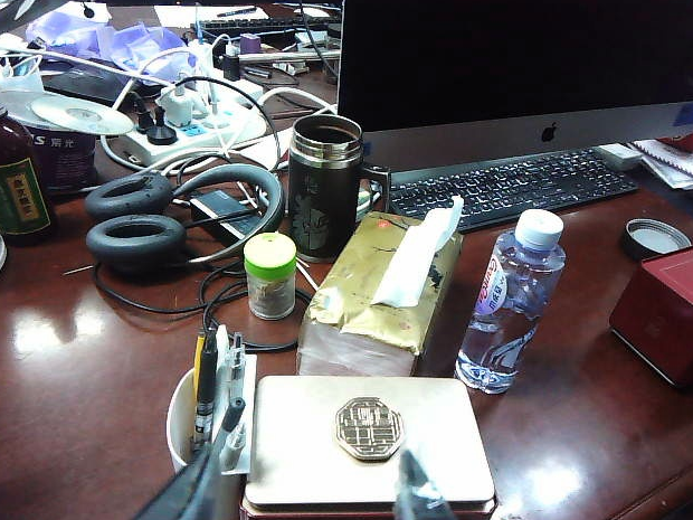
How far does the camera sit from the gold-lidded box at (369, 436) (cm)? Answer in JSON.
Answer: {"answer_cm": 32.3}
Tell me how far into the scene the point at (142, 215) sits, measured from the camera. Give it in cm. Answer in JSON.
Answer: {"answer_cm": 57.7}
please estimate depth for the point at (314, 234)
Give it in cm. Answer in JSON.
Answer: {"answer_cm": 58.2}
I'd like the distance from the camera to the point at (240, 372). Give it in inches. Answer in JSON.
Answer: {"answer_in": 13.4}
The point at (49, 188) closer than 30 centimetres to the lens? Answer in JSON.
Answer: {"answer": false}
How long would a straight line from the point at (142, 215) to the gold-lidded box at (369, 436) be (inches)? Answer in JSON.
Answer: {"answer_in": 15.3}
